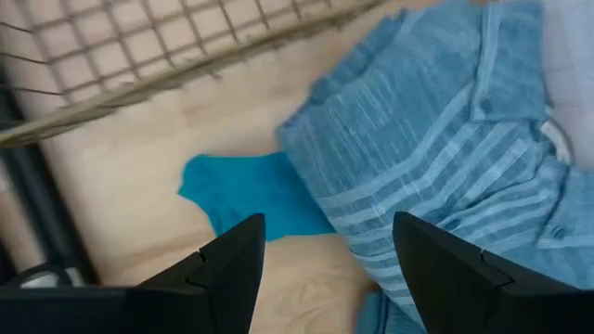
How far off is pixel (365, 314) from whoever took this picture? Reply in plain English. From the viewpoint of this photo, pixel (365, 314) is 26.0 cm away.
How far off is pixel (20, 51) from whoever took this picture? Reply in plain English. From the viewpoint of this photo, pixel (20, 51) is 22.0 cm away.
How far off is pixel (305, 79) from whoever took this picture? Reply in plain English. From the viewpoint of this photo, pixel (305, 79) is 25.1 cm away.
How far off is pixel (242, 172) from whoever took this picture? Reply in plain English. From the viewpoint of this photo, pixel (242, 172) is 23.0 cm away.
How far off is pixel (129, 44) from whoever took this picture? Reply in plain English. From the viewpoint of this photo, pixel (129, 44) is 22.9 cm away.
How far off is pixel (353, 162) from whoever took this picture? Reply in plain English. From the viewpoint of this photo, pixel (353, 162) is 18.1 cm away.
